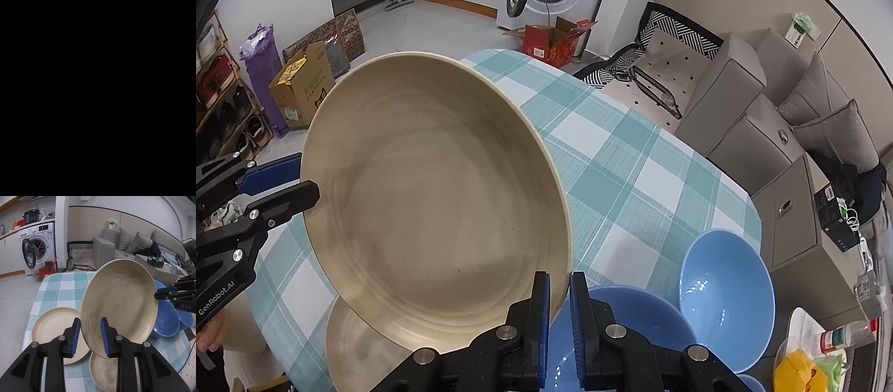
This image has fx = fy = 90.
If you measured straight from the worktop near (x=61, y=289) to the spot at pixel (x=121, y=222) with a ruler, what would you get? Roughly is fine. Tell me briefly.
That's roughly 191 centimetres.
If you measured straight from the spot at pixel (x=85, y=220) to the spot at pixel (x=131, y=319) with a ruler, what would you get? Roughly is fine. Tell me briefly.
That's roughly 189 centimetres.
If you measured straight from the spot at pixel (x=47, y=255) to the spot at pixel (x=27, y=287) with a ruler, what would you get? Roughly is fine. Tell me briefly.
That's roughly 56 centimetres.
If you measured straight from the spot at pixel (x=134, y=292) to the spot at pixel (x=75, y=305) with a ruler, what would you get? Roughly is fine. Tell me briefly.
That's roughly 24 centimetres.
How far does the spot at pixel (x=47, y=255) lie from the point of view of this shot? Roughly is fine. Tell me briefly.
Around 117 centimetres.
Which is nearer in depth, the worktop near (x=61, y=289) or the spot at pixel (x=75, y=305)? Tell me briefly.
That's the spot at pixel (x=75, y=305).
